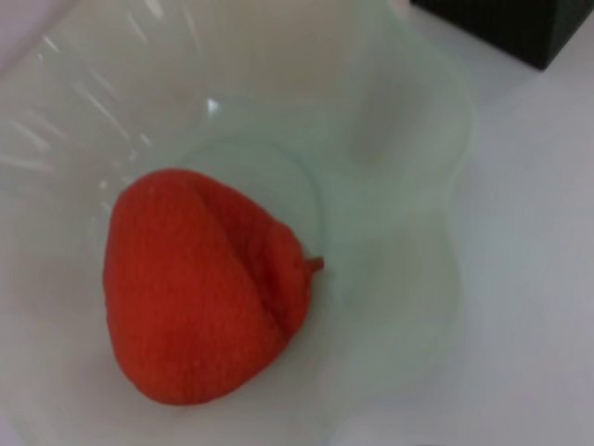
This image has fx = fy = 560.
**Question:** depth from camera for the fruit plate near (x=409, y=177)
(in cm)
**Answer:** about 21.1 centimetres

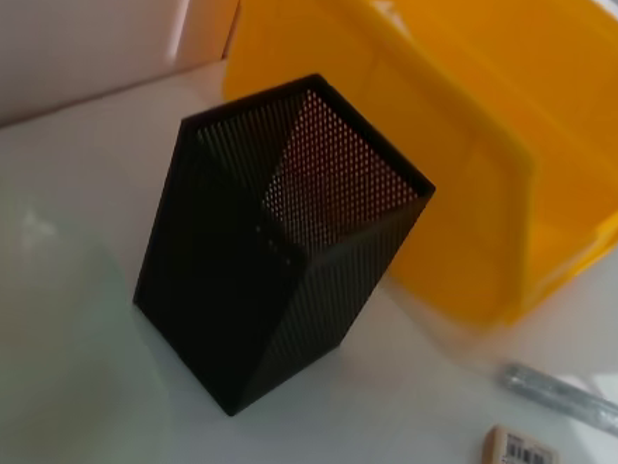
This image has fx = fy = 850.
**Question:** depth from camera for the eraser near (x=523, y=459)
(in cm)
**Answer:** about 38.3 centimetres

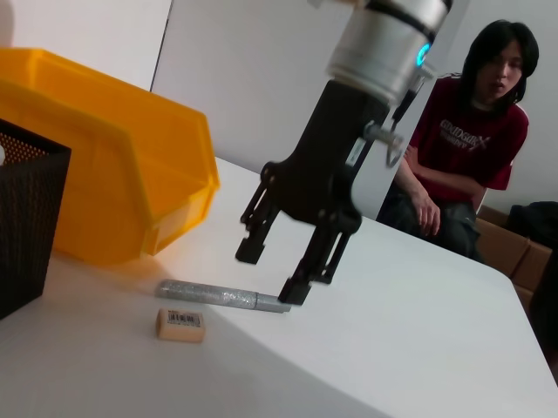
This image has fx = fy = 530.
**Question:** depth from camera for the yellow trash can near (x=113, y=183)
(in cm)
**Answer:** about 39.0 centimetres

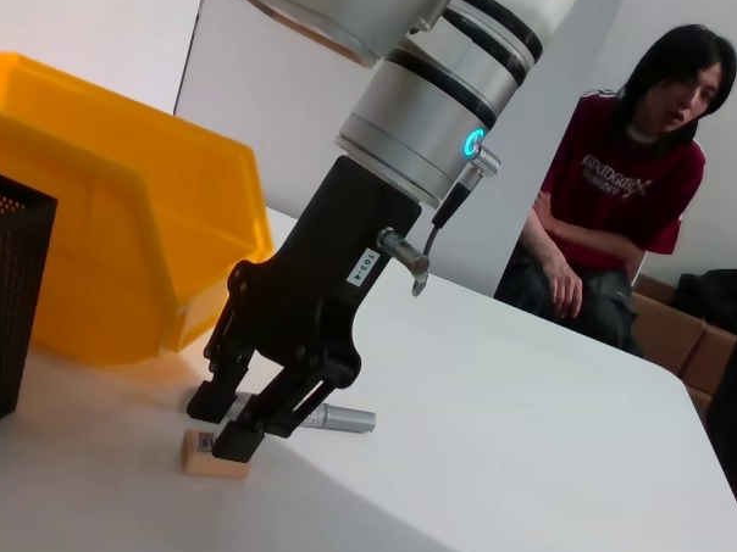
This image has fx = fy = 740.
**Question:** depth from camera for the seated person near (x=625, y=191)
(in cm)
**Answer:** about 181.6 centimetres

